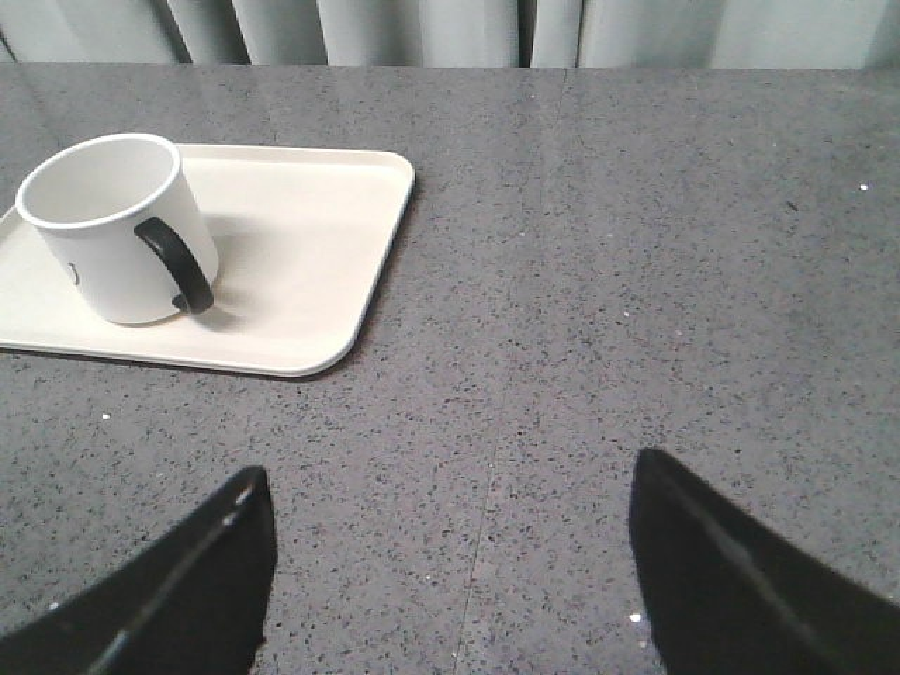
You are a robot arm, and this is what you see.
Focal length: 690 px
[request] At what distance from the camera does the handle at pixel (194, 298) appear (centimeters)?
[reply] 40.1
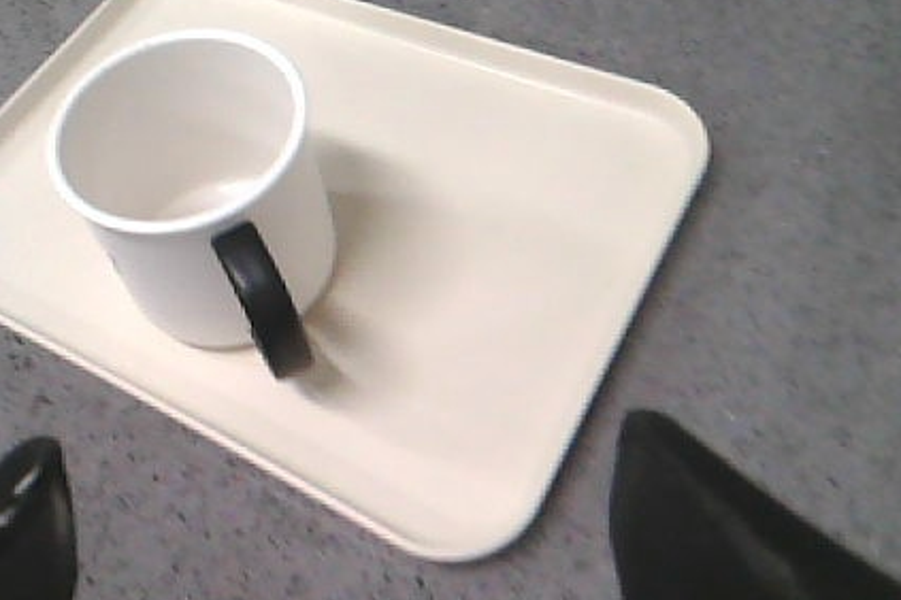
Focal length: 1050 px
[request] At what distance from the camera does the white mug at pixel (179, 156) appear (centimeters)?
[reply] 43.3
